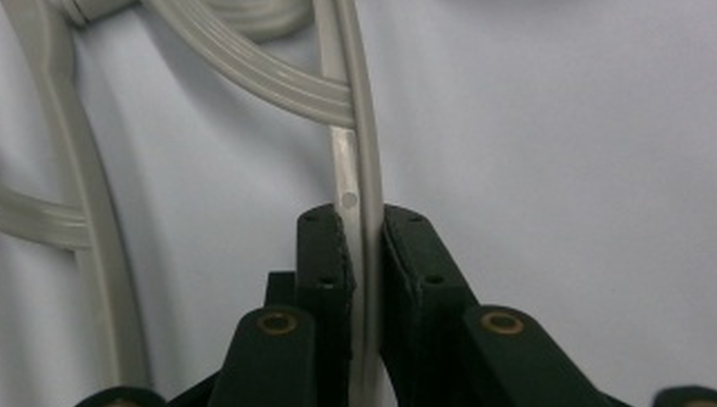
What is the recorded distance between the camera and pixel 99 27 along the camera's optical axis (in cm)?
12.3

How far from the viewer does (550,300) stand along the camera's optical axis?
118 mm

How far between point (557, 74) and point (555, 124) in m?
0.01

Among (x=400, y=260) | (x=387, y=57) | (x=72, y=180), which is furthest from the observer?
(x=387, y=57)

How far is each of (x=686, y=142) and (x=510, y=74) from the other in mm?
46

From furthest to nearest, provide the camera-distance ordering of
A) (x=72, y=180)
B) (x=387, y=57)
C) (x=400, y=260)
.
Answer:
(x=387, y=57), (x=72, y=180), (x=400, y=260)

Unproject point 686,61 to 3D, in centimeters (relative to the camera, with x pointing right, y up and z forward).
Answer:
(8.3, 3.6, 13.2)

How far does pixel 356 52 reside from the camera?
0.300 ft

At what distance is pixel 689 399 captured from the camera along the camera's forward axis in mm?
60

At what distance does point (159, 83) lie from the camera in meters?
0.12

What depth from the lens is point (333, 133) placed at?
0.09 m

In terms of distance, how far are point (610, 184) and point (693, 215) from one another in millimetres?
21

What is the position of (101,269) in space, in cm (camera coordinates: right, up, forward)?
(-5.9, -1.5, 10.6)

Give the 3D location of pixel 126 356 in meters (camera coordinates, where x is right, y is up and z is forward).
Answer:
(-0.045, -0.029, 0.089)

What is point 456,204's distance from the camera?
0.12 m

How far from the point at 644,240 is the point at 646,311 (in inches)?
0.67

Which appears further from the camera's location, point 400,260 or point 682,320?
point 682,320

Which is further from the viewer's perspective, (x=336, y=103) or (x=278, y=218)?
(x=278, y=218)

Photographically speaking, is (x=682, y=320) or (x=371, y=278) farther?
(x=682, y=320)

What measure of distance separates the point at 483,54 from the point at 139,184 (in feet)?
0.31

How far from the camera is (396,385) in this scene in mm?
82

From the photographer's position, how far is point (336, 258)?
79 millimetres
